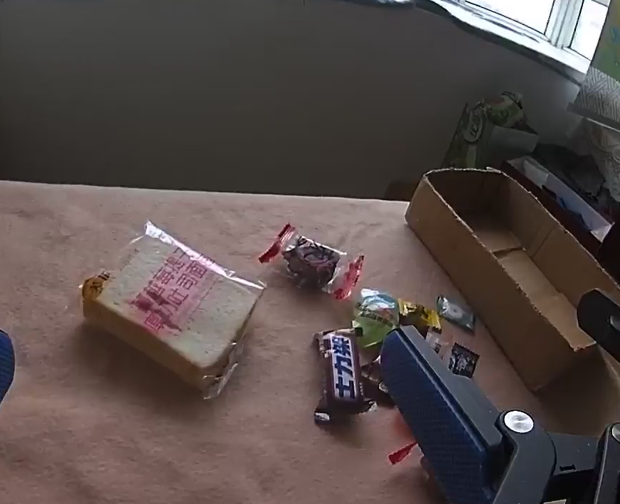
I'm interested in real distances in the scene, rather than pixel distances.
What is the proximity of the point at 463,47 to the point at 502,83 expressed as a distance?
179 mm

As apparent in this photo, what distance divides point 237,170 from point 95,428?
757 millimetres

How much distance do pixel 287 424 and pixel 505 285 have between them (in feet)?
0.746

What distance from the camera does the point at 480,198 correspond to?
55.2 cm

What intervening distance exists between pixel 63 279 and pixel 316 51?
2.238 ft

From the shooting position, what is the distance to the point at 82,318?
28.7 centimetres

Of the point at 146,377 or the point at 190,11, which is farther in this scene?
the point at 190,11

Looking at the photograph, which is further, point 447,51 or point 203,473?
point 447,51

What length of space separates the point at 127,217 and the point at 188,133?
0.501 meters

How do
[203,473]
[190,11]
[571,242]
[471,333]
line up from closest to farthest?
[203,473]
[471,333]
[571,242]
[190,11]

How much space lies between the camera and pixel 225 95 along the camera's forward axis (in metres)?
0.804

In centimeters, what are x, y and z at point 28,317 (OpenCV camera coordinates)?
(-20.1, 5.4, 27.0)

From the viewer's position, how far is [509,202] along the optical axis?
54.3 cm

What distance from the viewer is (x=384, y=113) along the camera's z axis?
3.126 feet

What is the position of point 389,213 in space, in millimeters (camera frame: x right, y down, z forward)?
(94, -43, 508)

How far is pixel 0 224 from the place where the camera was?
320 mm

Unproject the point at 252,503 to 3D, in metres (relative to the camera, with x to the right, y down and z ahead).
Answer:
(-0.025, 0.151, 0.230)

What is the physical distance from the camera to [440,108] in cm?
99.7

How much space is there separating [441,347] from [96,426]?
0.888 ft

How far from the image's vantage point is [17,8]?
1.789ft

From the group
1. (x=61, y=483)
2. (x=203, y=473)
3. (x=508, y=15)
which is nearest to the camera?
(x=61, y=483)

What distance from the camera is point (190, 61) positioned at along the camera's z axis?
28.85 inches

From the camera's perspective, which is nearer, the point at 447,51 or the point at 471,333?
the point at 471,333
